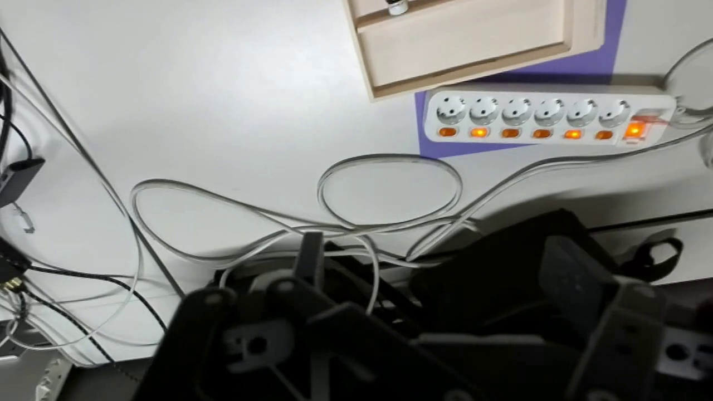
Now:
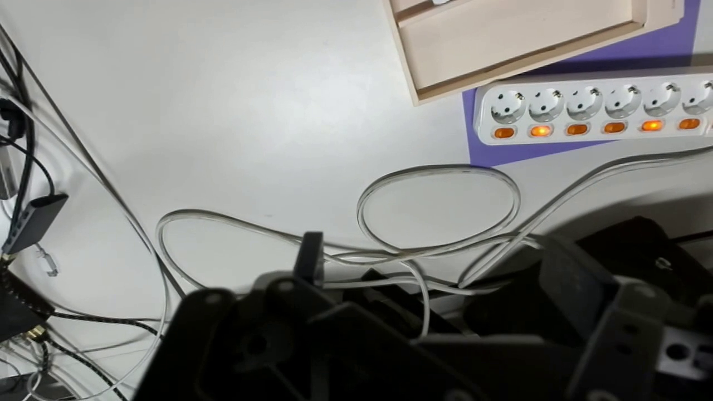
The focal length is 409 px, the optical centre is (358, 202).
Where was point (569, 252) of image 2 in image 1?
on the gripper
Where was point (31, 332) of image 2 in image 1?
[9, 283]
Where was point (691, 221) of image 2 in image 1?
[605, 215]
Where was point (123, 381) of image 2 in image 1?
[98, 331]
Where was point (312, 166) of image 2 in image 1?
[277, 148]
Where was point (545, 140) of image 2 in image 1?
[482, 140]
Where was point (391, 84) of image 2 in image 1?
[350, 81]
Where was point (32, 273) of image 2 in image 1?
[9, 229]
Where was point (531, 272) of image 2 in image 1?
[467, 251]
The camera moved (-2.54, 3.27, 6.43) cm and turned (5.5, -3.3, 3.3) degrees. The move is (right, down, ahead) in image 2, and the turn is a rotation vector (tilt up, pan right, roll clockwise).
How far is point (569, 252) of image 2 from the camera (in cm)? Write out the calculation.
Same point in image 1: it moves with the camera, so can't triangulate
Depth by eye ≈ 14.2 cm
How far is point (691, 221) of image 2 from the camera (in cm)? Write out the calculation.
Same point in image 1: (605, 215)
Lens distortion: small
Without the rotation = (605, 215) rotated by (-5.5, 3.3, -3.3) degrees = (642, 240)
Parallax in x = 642 - 691 = -49 px
Pixels from centre = 642 - 358 = 284 px
Depth = (focal length * move right - pixels from centre * move ahead) / parallax = (409 * (-2.54) - 284 * 6.43) / (-49) = (-1038.86 - 1826.12) / (-49) = -2864.98 / (-49) = 58.5 cm
